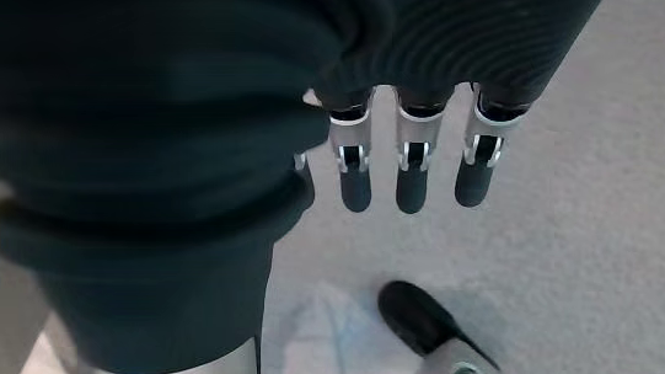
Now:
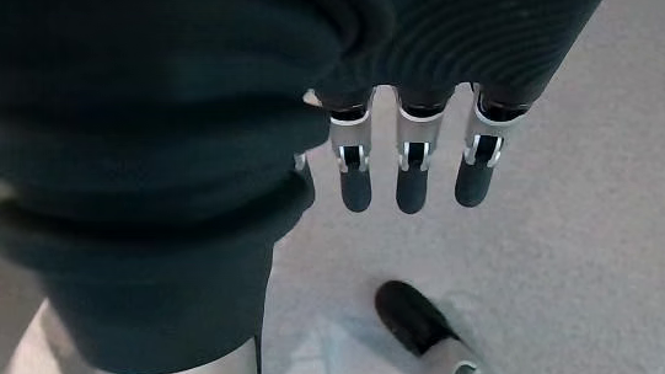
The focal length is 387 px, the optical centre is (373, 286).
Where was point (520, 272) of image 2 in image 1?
[530, 264]
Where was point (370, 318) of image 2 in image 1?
[374, 319]
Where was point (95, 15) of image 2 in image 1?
on the gripper
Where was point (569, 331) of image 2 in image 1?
[586, 325]
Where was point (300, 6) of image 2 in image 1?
on the gripper
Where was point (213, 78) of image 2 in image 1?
on the gripper
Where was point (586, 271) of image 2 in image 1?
[602, 259]
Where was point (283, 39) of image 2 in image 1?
on the gripper
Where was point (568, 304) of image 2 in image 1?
[583, 296]
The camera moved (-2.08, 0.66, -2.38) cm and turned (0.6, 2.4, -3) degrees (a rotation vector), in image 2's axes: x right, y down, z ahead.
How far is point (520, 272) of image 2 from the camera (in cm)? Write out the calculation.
Same point in image 1: (530, 264)
Lens distortion: small
Corrected for the turn = (530, 264) rotated by (-0.6, -2.4, 3) degrees = (512, 276)
Parallax in x = 512 - 520 = -8 px, too small to triangulate
Depth ≈ 54.9 cm
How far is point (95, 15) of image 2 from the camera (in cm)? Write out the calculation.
Same point in image 1: it moves with the camera, so can't triangulate
Depth ≈ 4.3 cm
